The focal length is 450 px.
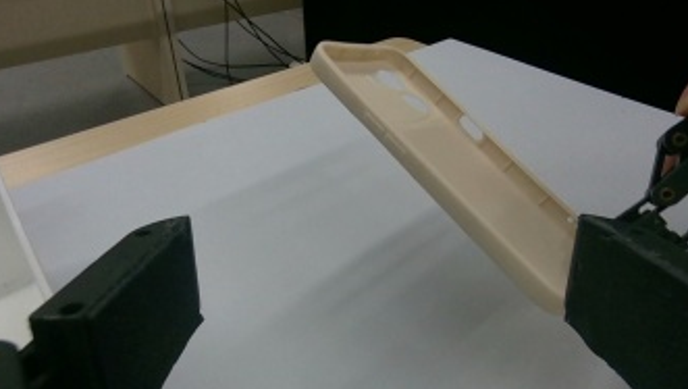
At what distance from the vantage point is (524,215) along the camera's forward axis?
0.228 metres

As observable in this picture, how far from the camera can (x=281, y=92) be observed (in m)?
0.549

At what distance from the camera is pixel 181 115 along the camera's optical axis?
50.0 cm

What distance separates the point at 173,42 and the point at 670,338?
1798mm

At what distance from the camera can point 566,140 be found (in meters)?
0.438

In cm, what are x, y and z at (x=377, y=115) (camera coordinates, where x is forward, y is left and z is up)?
(21.1, -1.6, 3.7)

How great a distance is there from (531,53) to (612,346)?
1212 mm

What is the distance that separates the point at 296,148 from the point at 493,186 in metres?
0.220

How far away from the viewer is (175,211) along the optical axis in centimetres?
33.6

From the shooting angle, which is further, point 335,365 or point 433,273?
point 433,273

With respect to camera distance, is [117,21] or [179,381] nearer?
[179,381]

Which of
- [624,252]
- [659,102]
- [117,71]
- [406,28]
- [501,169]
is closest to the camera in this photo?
[624,252]

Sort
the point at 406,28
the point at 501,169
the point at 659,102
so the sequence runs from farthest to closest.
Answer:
the point at 406,28 → the point at 659,102 → the point at 501,169

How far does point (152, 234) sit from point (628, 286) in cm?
8.8

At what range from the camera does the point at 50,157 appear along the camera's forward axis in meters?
0.429

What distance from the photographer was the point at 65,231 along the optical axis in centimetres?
31.3

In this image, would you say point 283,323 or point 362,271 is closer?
point 283,323

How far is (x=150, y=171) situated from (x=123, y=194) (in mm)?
33

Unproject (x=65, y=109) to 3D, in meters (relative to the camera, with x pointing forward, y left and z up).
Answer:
(1.843, 1.135, 0.347)

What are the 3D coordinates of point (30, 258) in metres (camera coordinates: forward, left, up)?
(0.169, 0.118, -0.024)

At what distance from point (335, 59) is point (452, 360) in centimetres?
17.6

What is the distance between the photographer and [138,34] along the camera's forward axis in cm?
156.3

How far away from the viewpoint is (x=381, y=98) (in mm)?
245
